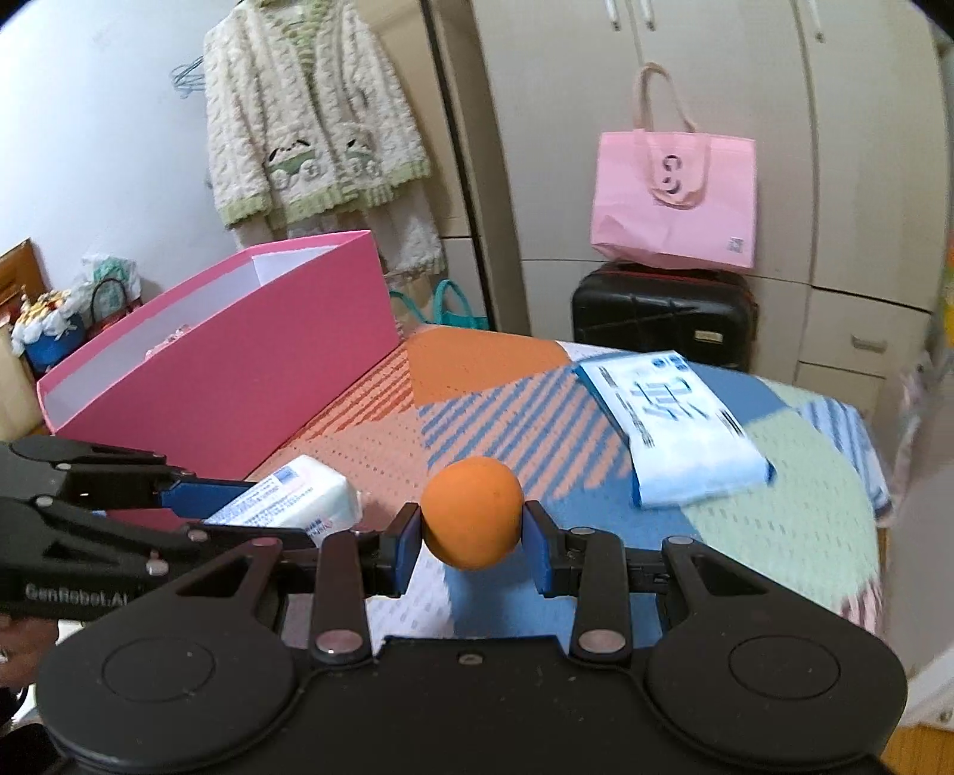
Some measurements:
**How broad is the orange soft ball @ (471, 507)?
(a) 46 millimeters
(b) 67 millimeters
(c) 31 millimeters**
c

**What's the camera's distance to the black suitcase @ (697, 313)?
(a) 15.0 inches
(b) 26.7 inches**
b

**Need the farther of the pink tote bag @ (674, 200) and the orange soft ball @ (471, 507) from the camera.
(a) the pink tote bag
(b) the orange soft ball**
a

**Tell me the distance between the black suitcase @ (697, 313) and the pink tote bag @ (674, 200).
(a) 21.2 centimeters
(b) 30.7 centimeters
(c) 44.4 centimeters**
a

